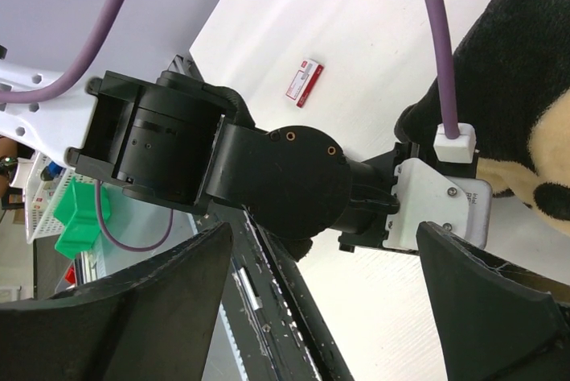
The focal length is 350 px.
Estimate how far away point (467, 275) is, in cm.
9.7
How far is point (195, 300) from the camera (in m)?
0.11
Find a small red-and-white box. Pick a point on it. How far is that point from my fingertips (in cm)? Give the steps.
Where the fingertips would meet: pixel (323, 228), depth ≈ 15.0 cm
Small red-and-white box: pixel (305, 82), depth ≈ 50.7 cm
Forward = object depth - fingertip depth = 50.7 - 15.0 = 35.7 cm
Right of the fingertips ≈ -2.9 cm
Down from the fingertips ≈ -17.2 cm
Total distance = √(forward² + right² + down²) = √(35.7² + (-2.9)² + (-17.2)²) = 39.7 cm
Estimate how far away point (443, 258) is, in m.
0.12
